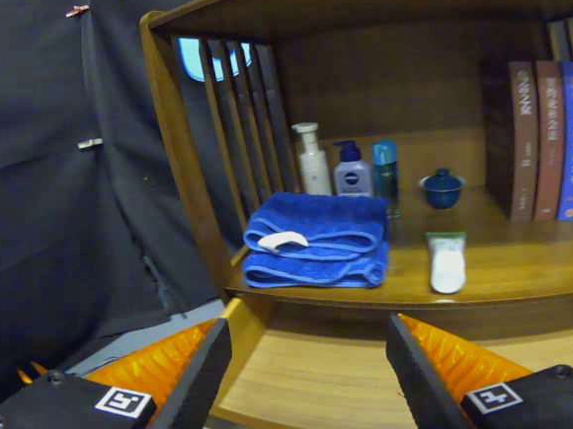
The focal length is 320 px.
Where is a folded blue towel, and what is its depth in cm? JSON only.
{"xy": [316, 242], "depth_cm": 38.8}
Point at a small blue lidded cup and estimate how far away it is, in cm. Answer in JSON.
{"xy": [442, 188], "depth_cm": 47.6}
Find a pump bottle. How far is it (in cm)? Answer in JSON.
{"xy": [352, 170], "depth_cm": 51.8}
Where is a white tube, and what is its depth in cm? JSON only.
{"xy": [448, 263], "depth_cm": 34.6}
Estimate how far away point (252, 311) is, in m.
0.422
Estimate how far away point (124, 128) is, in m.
1.056
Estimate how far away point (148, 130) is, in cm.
106.1
